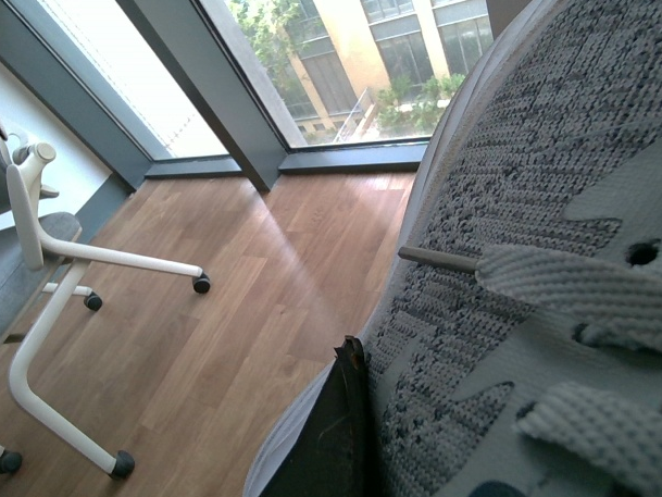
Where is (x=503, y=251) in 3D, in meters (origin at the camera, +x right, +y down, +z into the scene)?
(0.029, 0.001, 0.073)

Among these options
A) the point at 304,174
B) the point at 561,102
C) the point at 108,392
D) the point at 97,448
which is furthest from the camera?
the point at 304,174

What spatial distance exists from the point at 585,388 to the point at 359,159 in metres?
1.264

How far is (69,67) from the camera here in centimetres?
150.0

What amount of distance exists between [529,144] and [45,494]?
1190mm

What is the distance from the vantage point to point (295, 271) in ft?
3.544

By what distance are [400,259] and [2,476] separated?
1.307m

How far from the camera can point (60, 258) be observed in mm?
793

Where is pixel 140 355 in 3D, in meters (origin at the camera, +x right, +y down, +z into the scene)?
(-0.487, 0.273, 1.093)

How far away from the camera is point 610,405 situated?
5.3cm

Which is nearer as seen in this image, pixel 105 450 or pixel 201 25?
pixel 105 450

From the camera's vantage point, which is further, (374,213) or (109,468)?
(374,213)

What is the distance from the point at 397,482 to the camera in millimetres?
71

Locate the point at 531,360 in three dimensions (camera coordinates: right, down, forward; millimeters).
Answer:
(30, 17, 65)

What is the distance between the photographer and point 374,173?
1230 millimetres

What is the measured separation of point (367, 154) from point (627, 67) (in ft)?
4.041

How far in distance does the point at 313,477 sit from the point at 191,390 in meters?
0.978

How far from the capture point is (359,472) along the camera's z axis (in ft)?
0.204

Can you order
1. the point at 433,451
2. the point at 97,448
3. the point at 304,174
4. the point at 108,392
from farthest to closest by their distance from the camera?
the point at 304,174, the point at 108,392, the point at 97,448, the point at 433,451

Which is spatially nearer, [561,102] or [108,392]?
[561,102]

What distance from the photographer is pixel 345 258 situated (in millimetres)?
1038

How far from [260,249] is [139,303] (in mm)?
399

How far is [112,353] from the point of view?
1.142 m
